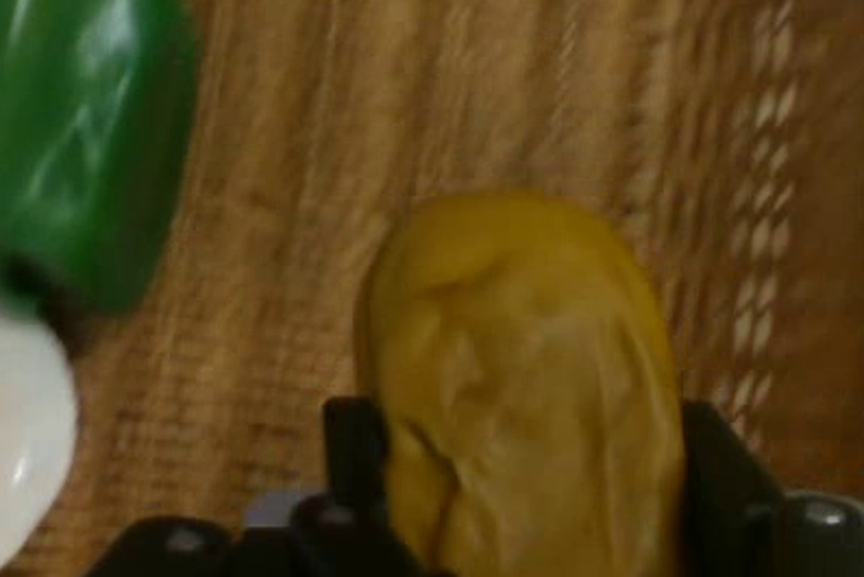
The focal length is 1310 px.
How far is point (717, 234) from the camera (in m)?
0.31
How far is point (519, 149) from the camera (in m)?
0.33
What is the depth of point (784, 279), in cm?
28.4
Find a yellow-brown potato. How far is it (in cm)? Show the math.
Pixel: (514, 351)
Edge pixels: (392, 451), (680, 421)
Apparent size = √((680 - 392)² + (451 - 421)²) = 290 px
Physical size ≈ 3.6 cm
Depth = focal length · physical size / apparent size = 1310 · 3.6 / 290 = 16.3 cm
